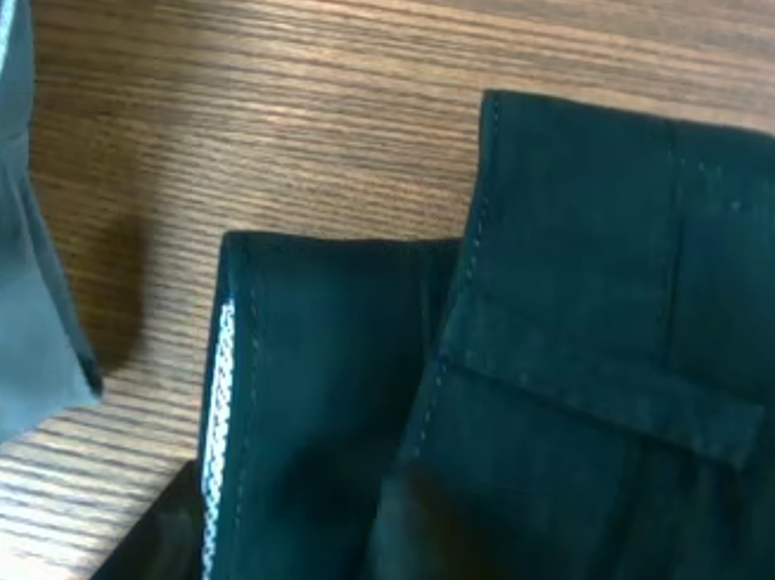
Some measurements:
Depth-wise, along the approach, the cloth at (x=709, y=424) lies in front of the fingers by 3.9 cm.
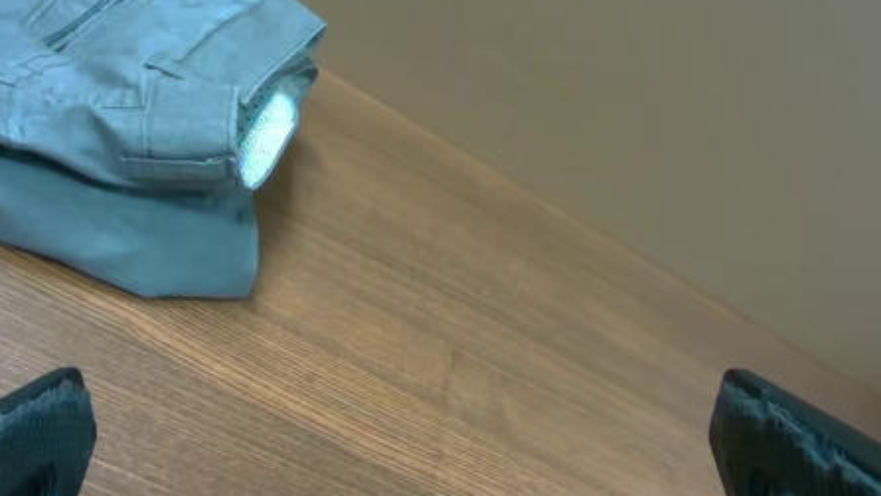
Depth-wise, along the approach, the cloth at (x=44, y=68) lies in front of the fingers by 20.8 cm.
